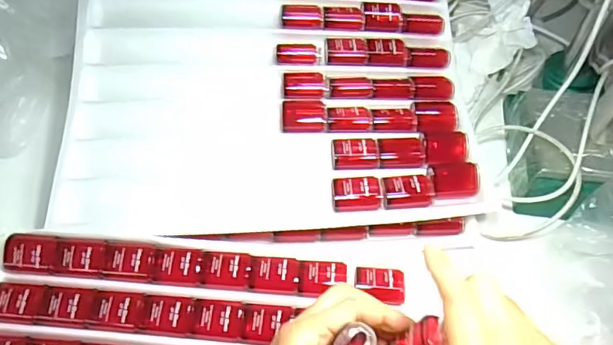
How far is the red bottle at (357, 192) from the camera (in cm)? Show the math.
Edge pixels: (332, 194), (381, 194)
Physical size ≈ 4.3 cm
Apparent size = 381 - 332 = 49 px
Focal length ≈ 470 px
Depth = focal length · physical size / apparent size = 470 · 4.3 / 49 = 41.2 cm
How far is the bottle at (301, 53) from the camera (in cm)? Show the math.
Edge pixels: (275, 54), (320, 54)
Physical size ≈ 4.6 cm
Apparent size = 320 - 275 = 45 px
Depth = focal length · physical size / apparent size = 470 · 4.6 / 45 = 48.0 cm
